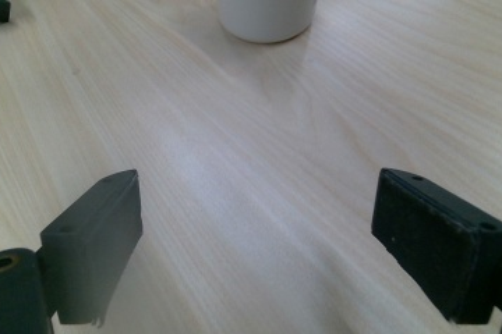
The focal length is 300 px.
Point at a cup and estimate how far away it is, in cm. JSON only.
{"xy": [264, 21], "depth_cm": 19.3}
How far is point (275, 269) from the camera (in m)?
0.134
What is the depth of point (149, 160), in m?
0.170
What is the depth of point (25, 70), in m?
0.223
